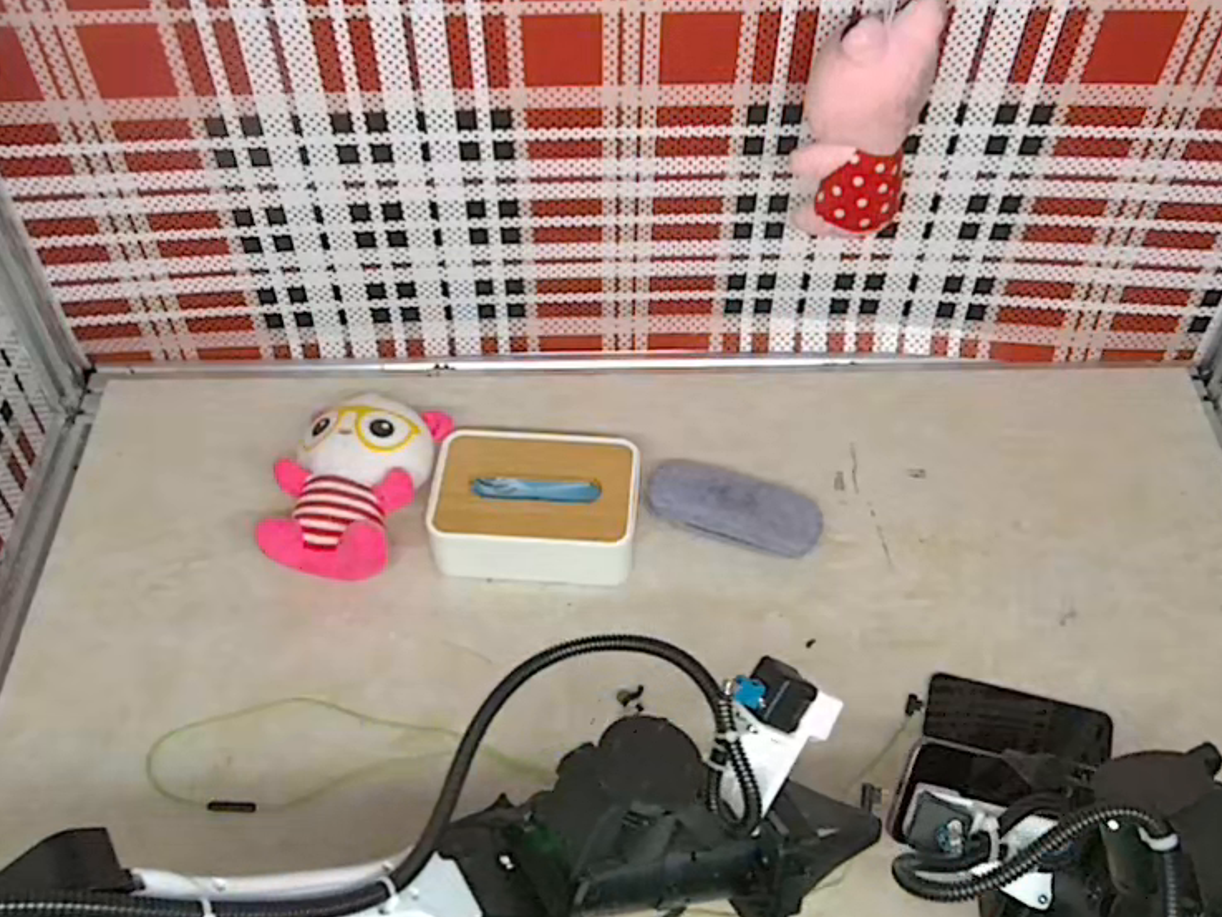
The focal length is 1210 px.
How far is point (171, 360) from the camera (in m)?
1.28
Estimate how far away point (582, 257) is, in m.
1.20
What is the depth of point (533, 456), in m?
1.09
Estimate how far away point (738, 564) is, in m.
1.08
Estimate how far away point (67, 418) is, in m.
1.26
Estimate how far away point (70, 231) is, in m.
1.14
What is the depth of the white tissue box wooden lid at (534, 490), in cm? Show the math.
True size ≈ 18.5 cm
Edge pixels: (428, 490), (639, 490)
Size in the image = 639 - 428 = 211 px
Distance from the camera = focal length * true size / size in the image = 1210 * 18.5 / 211 = 106.1 cm
